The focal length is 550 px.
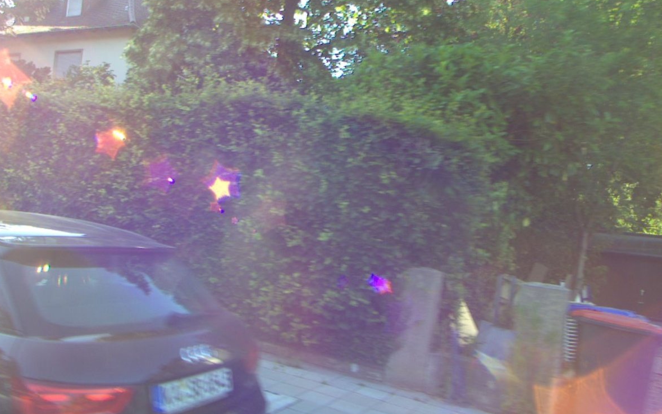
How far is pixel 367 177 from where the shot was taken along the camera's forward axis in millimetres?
5774

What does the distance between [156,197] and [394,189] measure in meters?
3.05

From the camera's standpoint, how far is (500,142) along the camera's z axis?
6.58m

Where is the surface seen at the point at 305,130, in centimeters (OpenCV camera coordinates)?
(-30, -81, 617)

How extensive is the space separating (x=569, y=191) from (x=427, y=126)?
3.83 m

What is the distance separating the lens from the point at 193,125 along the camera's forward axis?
6732mm

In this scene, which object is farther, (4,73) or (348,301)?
(4,73)

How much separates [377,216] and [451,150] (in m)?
0.99

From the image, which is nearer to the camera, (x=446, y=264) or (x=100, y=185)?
(x=446, y=264)

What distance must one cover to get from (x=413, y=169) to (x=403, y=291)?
4.96 ft

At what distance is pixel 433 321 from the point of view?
5627 mm

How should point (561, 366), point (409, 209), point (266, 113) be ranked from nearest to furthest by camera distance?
point (561, 366), point (409, 209), point (266, 113)

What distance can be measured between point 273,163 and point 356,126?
98cm

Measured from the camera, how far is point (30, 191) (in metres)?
7.97

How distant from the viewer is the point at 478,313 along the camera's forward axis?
8140 mm

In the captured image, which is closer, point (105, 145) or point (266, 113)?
point (266, 113)

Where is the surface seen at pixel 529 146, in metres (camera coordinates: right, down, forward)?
(2.43, -0.70, 7.19)

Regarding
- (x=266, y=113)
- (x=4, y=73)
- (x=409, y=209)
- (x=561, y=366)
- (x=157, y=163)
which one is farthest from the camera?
(x=4, y=73)

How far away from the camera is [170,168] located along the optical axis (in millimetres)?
6911

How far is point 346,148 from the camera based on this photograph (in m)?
5.88

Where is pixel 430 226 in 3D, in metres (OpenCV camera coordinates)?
(1.04, 0.21, 5.99)

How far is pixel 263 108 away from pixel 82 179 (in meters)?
2.99

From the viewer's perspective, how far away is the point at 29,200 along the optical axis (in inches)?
314
